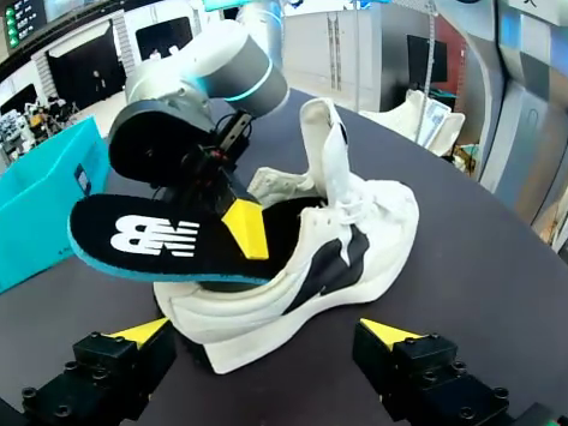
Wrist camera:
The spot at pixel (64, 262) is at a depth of 290 mm.
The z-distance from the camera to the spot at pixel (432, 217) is 317 mm.
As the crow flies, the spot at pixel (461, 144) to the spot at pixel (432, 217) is 2325 mm.
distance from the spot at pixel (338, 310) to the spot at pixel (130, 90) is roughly 361 mm
